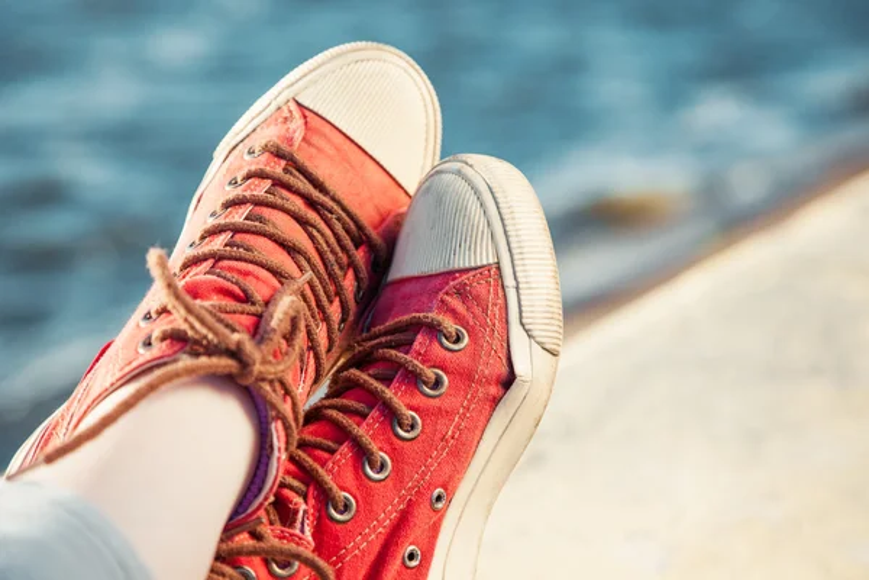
### Which of the brown shoelace near (277, 315) and the white rubber toe cap near (359, 106) is at the front, depth-wise?
brown shoelace

### How big is the white rubber toe cap near (359, 106) along its longest side in metres? Leave out the unit.
0.091

